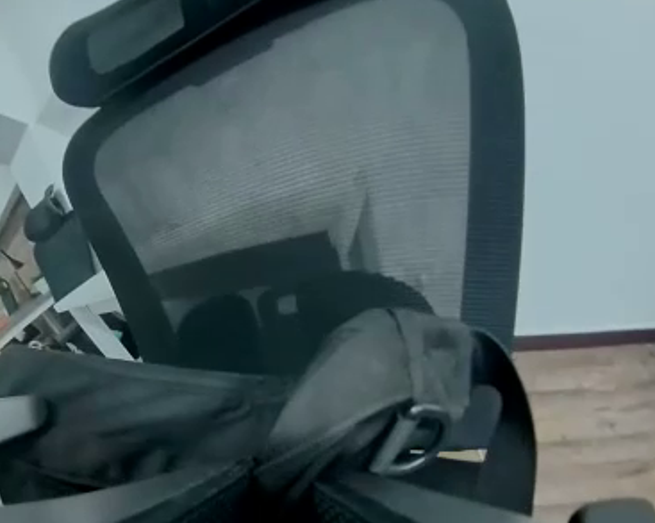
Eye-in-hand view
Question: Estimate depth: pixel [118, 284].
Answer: Close to 0.297 meters.

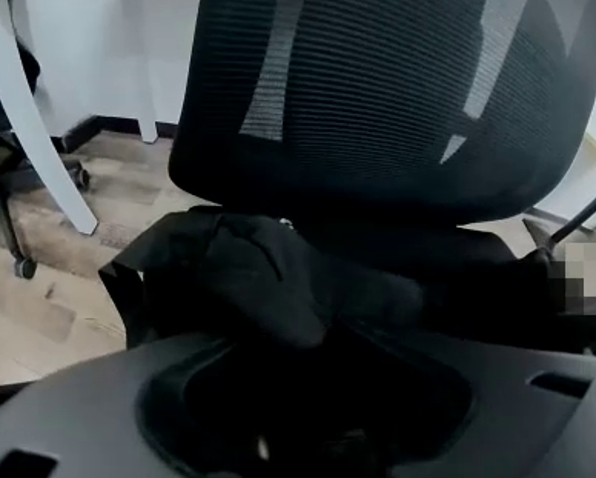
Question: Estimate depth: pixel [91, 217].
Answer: Close to 0.587 meters.

